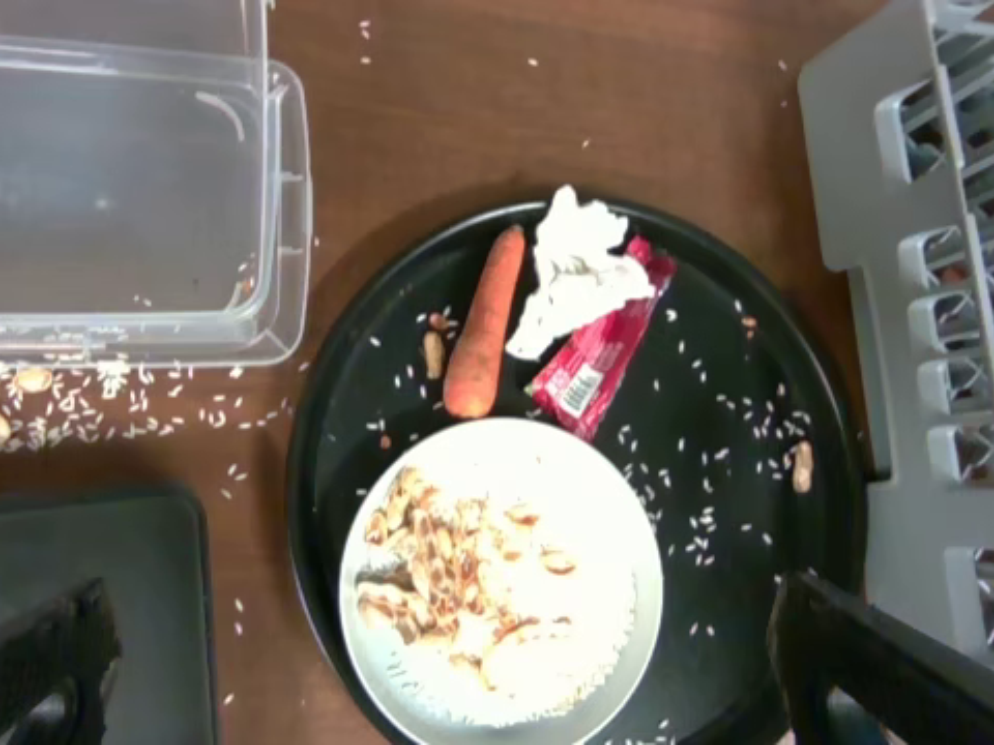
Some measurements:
Suppose you trimmed away the left half of the picture. Would most of the round black tray at (705,700) remain?
Yes.

Does the round black tray at (705,700) come after or before the image centre in a right-to-left scan?
Before.

